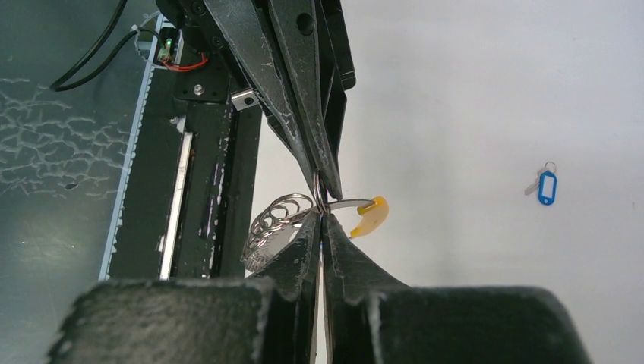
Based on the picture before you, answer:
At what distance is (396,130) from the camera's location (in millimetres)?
456

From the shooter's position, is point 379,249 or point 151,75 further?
point 151,75

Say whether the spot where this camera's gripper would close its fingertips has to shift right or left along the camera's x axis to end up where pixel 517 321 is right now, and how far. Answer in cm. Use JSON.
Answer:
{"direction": "right", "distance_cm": 2.1}

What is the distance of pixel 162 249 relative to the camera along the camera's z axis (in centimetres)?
39.1

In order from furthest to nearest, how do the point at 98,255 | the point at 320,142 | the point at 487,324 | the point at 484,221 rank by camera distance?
1. the point at 484,221
2. the point at 98,255
3. the point at 320,142
4. the point at 487,324

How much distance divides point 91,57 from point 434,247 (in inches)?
20.91

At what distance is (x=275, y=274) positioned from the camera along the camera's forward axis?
8.1 cm

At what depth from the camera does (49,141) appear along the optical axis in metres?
0.417

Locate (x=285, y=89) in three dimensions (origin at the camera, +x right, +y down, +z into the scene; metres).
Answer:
(-0.018, -0.043, 0.150)

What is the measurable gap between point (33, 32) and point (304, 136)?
1.762ft

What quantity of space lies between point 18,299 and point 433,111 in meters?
0.565

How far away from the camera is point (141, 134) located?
1.402ft

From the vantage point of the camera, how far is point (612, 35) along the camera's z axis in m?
0.524

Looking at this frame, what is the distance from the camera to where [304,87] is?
149 mm

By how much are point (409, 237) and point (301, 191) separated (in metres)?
0.151

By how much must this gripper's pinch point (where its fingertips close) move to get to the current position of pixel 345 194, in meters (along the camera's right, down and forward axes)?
(0.029, -0.001, 0.278)

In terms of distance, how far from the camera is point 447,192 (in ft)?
1.433

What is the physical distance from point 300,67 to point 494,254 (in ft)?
1.258

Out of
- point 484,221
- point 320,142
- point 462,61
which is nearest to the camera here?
point 320,142

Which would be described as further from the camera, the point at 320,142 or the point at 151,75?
the point at 151,75

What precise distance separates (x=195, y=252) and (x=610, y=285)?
526mm

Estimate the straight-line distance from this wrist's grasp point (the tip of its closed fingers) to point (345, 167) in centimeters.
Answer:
29.1

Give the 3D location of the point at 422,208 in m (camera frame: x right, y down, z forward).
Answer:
(0.128, 0.034, 0.428)

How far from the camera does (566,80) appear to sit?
1.629 ft

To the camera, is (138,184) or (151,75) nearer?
(138,184)

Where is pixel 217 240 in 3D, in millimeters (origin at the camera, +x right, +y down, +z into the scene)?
(-133, 72, 404)

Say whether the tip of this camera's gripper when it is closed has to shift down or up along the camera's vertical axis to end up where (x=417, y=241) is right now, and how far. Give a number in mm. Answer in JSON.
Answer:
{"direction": "down", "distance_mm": 59}
